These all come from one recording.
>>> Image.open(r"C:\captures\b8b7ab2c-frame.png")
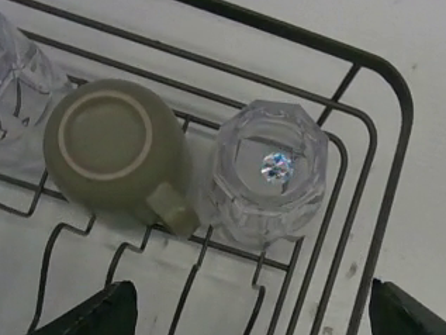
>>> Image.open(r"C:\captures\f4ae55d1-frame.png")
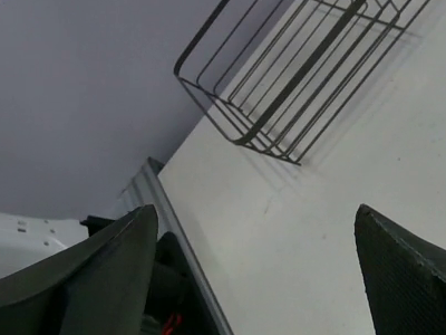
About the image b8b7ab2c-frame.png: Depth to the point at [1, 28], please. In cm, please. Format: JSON {"estimate_cm": 23.8}
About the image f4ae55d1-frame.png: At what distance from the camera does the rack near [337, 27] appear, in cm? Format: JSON {"estimate_cm": 42.2}
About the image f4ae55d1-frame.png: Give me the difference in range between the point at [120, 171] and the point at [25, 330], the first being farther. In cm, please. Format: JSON {"estimate_cm": 71.9}
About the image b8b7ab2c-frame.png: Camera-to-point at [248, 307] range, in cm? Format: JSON {"estimate_cm": 29.9}
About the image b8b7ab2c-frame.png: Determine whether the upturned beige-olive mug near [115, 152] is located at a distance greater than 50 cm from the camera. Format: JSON {"estimate": false}
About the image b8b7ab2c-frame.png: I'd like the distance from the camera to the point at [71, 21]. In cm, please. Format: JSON {"estimate_cm": 34.0}
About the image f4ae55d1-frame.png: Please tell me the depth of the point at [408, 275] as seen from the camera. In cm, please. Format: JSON {"estimate_cm": 9.3}
